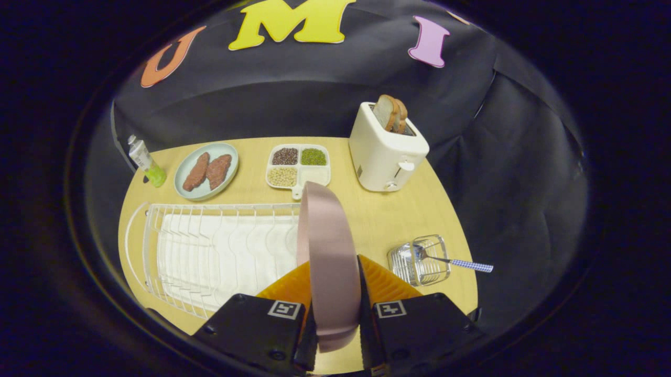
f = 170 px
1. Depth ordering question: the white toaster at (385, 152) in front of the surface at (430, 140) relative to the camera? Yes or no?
yes
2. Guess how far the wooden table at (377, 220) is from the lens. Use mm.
approx. 371 mm
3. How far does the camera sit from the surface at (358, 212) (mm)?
approx. 376 mm
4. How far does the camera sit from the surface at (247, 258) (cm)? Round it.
approx. 27 cm
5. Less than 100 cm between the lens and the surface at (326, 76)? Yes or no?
yes
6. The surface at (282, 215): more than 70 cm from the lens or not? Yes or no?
no
